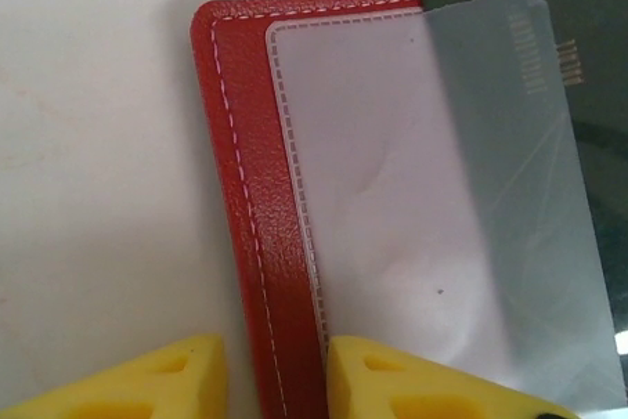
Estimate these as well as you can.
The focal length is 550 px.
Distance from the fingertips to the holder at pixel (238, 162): 3.5 cm.
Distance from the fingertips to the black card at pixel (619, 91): 7.5 cm.
